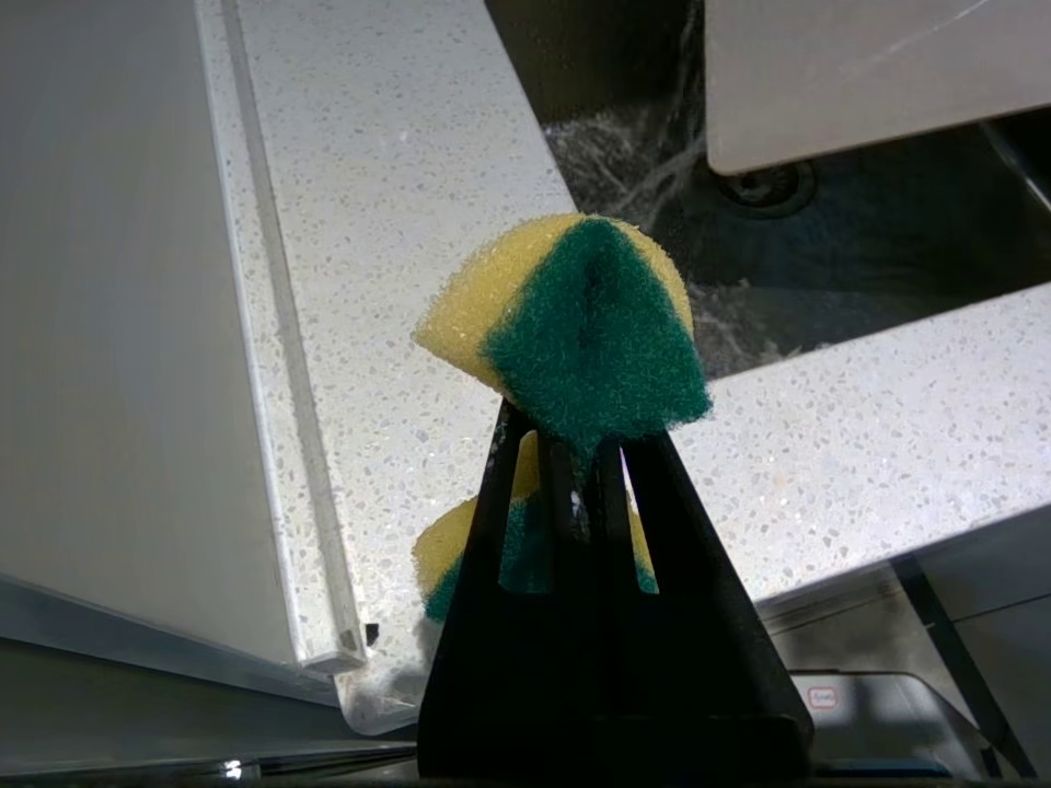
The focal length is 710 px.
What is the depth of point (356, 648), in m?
0.281
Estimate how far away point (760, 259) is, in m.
0.641
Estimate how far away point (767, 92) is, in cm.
42.5
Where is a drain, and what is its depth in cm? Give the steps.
Pixel: (767, 193)
Edges: (727, 198), (815, 186)
Span in pixels = √((815 − 727)² + (198 − 186)²) = 89 px
Physical span ≈ 8.8 cm
Distance = focal length × physical span / span in pixels = 710 × 8.8 / 89 = 70.2 cm
